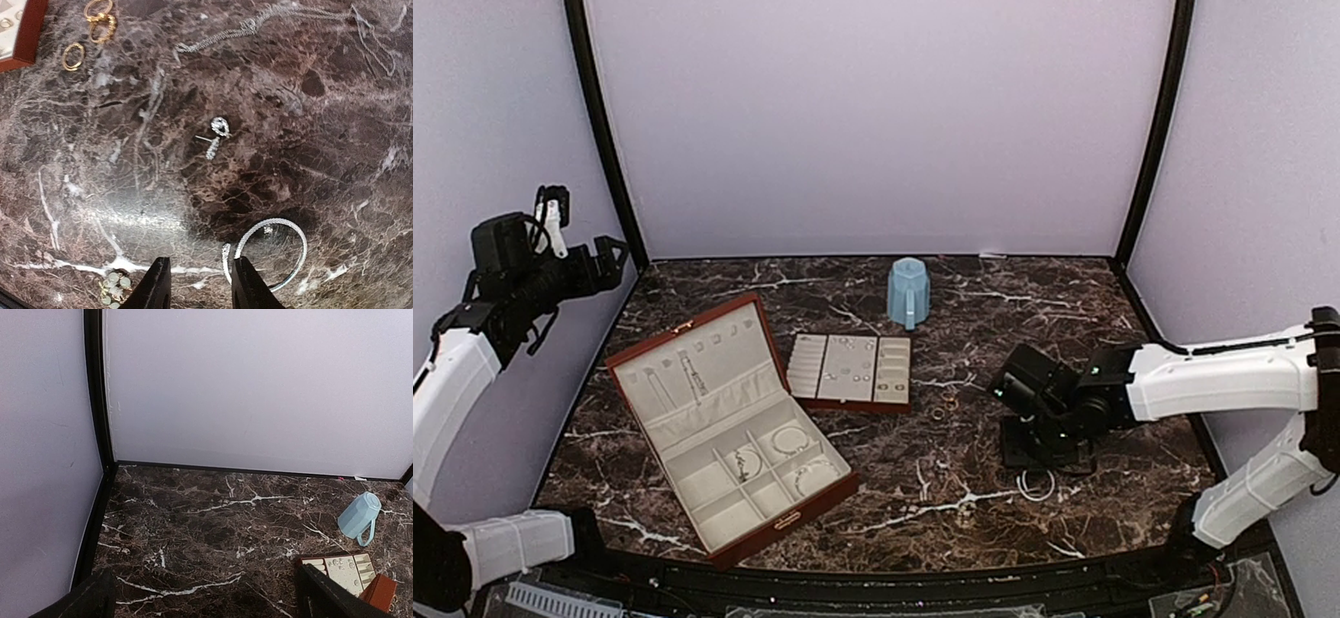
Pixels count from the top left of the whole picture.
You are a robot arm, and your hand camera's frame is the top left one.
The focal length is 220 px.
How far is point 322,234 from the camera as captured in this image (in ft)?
0.413

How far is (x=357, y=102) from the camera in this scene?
114mm

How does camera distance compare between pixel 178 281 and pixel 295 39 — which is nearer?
pixel 295 39

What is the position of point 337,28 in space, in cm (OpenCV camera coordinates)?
(9.0, -8.3, 11.0)

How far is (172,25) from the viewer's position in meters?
0.122

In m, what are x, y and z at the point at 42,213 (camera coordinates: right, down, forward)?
(-0.134, 0.050, 0.150)

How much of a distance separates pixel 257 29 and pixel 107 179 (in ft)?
0.444

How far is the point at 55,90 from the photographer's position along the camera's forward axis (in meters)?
0.136

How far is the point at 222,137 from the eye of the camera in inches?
4.98

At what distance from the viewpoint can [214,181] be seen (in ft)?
0.426

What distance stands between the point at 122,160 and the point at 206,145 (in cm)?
5.4

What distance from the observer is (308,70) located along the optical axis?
0.380 feet

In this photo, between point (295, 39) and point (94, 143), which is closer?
point (295, 39)

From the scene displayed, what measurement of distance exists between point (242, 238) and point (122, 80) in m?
0.127

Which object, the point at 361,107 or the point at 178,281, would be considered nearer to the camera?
the point at 361,107

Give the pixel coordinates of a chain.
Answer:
(258, 22)

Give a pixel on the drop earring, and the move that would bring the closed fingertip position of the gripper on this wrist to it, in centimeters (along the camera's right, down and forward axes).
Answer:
(216, 137), offset (0.9, -6.2, 3.3)

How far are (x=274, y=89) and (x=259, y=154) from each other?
0.128 feet

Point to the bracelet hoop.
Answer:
(271,253)

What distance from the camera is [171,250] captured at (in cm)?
13.9
